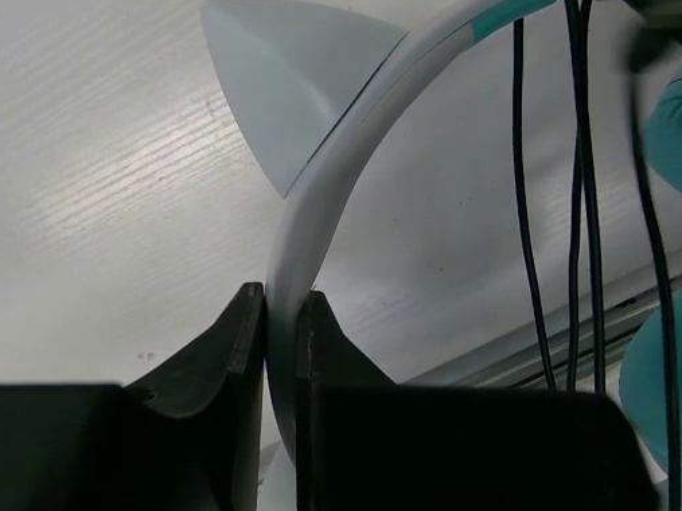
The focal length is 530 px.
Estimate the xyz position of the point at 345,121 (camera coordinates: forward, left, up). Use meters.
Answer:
(0.117, -0.001, 0.030)

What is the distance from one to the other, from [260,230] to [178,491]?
0.23 metres

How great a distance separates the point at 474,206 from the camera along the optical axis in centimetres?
28.4

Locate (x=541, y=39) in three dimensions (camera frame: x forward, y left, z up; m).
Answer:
(0.264, -0.099, 0.107)

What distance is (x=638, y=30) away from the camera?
0.27 metres

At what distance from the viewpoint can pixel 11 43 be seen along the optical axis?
245 millimetres

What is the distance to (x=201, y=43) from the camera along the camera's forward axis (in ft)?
0.83

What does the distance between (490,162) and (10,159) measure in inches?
9.81

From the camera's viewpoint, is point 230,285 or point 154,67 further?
point 230,285

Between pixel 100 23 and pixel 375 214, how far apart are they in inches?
6.60

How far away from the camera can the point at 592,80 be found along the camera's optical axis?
0.889 ft

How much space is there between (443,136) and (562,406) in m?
0.25

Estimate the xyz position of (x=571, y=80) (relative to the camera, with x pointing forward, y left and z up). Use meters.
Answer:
(0.270, -0.116, 0.089)

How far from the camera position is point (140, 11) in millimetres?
247

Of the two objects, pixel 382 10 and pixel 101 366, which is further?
pixel 101 366

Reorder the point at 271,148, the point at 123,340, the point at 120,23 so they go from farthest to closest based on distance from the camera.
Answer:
the point at 123,340
the point at 120,23
the point at 271,148

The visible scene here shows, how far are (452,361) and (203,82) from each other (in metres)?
0.20

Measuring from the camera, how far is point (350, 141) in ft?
0.38

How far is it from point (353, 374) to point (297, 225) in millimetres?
51

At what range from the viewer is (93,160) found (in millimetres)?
263

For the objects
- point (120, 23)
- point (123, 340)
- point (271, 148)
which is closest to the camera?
point (271, 148)

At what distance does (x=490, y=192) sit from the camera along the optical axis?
0.28 metres

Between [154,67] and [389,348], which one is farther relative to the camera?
[389,348]
